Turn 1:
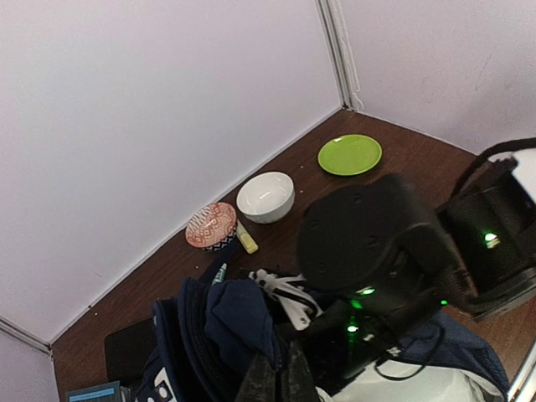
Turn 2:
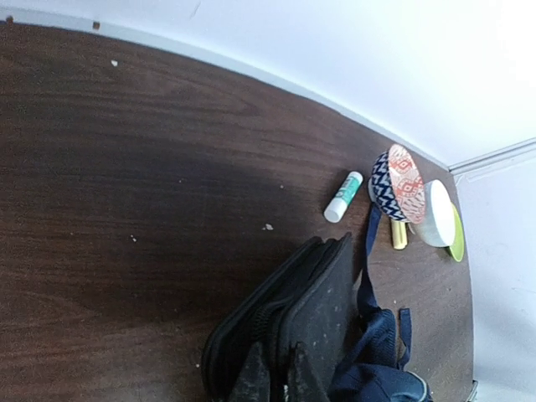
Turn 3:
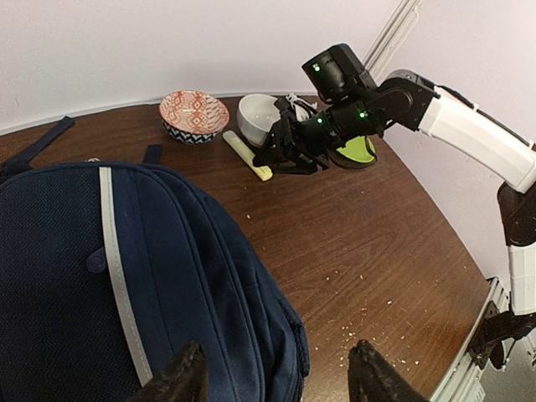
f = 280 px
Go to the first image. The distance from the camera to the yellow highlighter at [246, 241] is 22.2in.
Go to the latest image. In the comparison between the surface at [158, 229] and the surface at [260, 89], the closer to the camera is the surface at [158, 229].
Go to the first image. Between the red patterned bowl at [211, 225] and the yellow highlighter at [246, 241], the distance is 4.2in.
